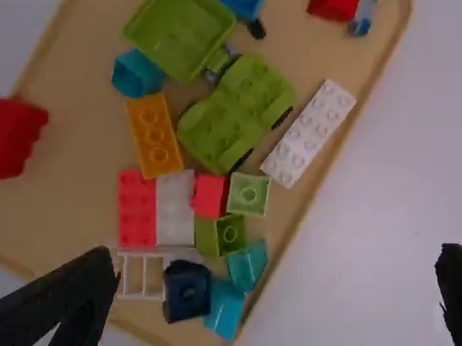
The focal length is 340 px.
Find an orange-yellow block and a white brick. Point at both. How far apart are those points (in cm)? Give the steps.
Orange-yellow block: at (153, 134), depth ≈ 27.0 cm
White brick: at (310, 132), depth ≈ 28.5 cm
Offset across the image ≈ 12.8 cm
Depth offset = 28.5 - 27.0 = 1.5 cm
Distance = √(offset across the image² + depth offset²) = √(12.8² + 1.5²) = 12.9 cm
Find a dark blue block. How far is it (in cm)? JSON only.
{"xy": [187, 291], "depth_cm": 24.3}
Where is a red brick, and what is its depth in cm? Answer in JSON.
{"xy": [15, 138], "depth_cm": 26.6}
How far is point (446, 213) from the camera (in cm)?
29.8
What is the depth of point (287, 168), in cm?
28.4
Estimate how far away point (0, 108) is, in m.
0.260
